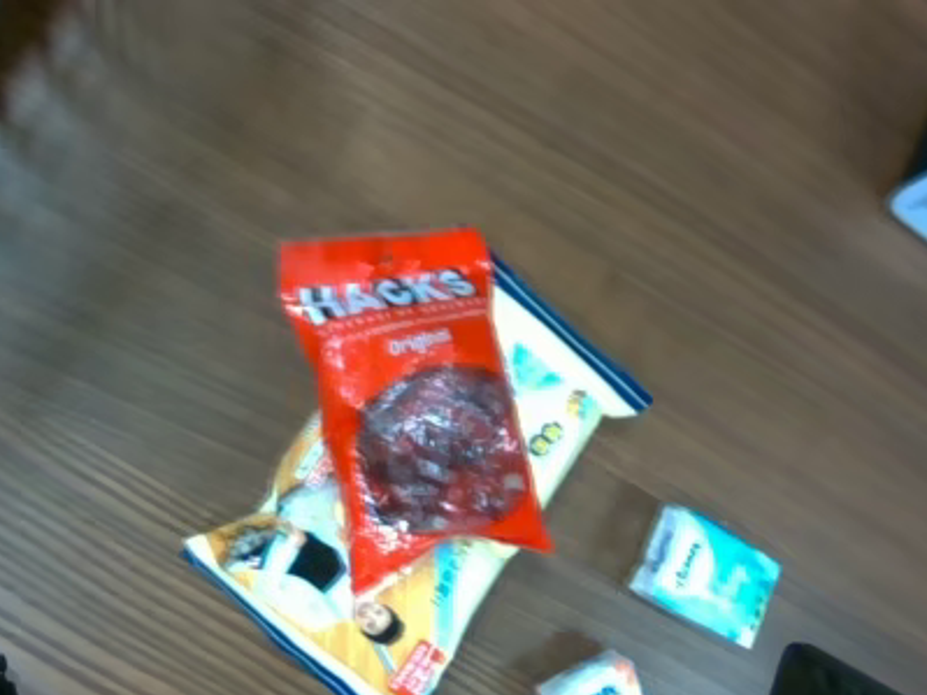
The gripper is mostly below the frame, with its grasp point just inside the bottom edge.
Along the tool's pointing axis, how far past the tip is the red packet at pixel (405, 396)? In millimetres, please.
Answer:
The along-axis distance from the fingertips to the red packet at pixel (405, 396) works out to 240 mm.
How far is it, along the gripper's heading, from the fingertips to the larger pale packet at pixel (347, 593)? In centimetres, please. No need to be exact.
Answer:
Ignoring sideways offset, the larger pale packet at pixel (347, 593) is ahead of the fingertips along the tool axis by 20 cm.
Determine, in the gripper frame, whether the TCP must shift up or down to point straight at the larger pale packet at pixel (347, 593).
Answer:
In the gripper's own frame, the vertical direction toward the larger pale packet at pixel (347, 593) is down.
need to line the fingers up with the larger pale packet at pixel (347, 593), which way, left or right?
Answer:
To bring the tool in line with the larger pale packet at pixel (347, 593), nudge it left.
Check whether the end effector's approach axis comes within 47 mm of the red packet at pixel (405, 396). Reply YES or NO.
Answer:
NO
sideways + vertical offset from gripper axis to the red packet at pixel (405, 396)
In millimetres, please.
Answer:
To center the red packet at pixel (405, 396) on the tool axis, the gripper moves 5 mm to the right and 68 mm down.
